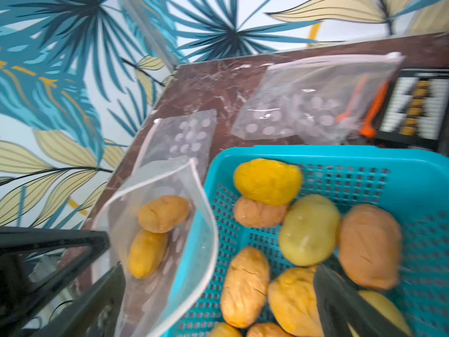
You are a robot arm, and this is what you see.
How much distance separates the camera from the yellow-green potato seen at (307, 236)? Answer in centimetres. 23.7 cm
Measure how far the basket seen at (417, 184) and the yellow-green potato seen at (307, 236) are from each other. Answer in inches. 4.8 in
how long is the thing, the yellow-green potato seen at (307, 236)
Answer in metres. 0.090 m
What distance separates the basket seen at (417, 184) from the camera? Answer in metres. 0.193 m
